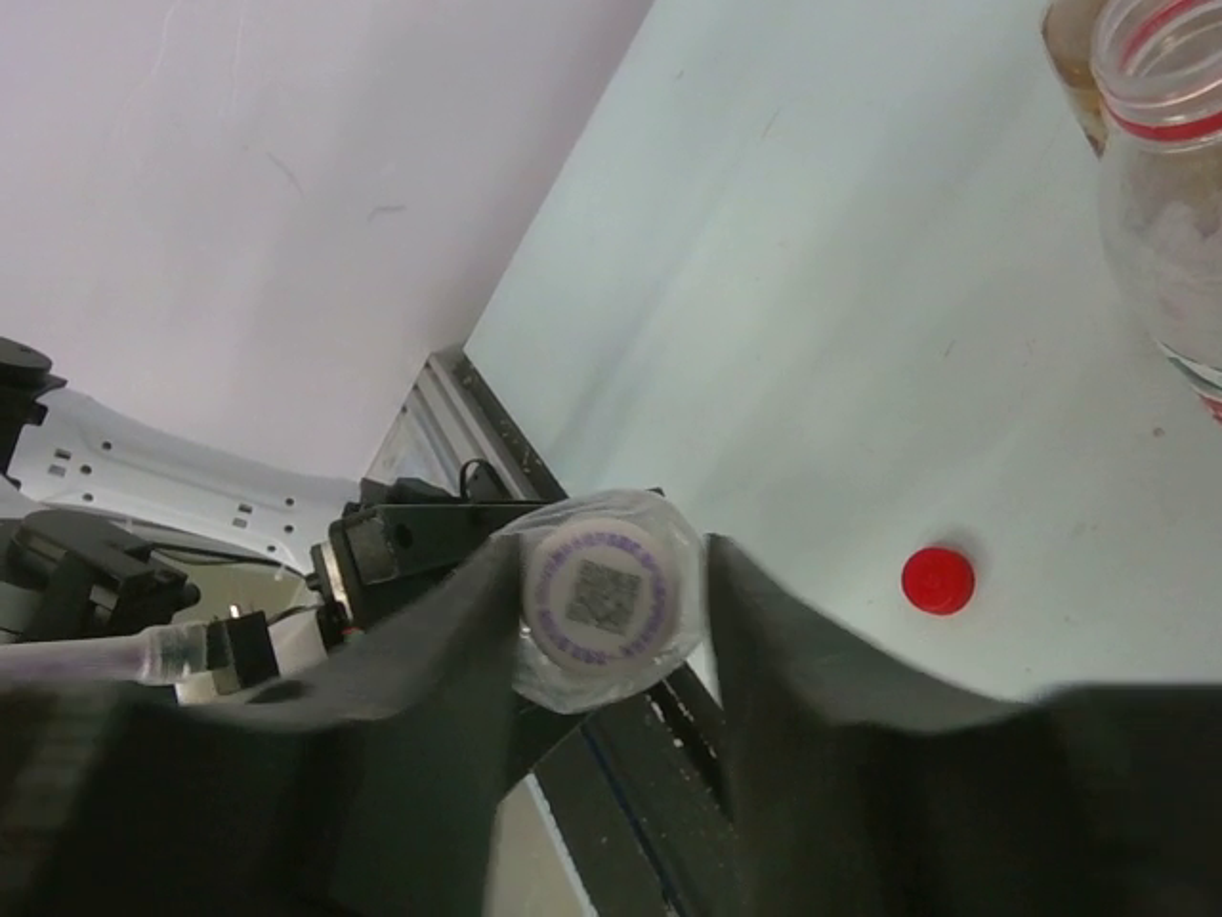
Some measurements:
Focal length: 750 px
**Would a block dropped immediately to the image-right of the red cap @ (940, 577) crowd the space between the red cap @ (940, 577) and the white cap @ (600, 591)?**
No

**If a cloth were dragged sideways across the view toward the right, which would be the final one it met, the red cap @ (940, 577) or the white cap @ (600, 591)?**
The red cap

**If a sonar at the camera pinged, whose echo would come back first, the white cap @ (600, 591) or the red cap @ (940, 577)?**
The white cap

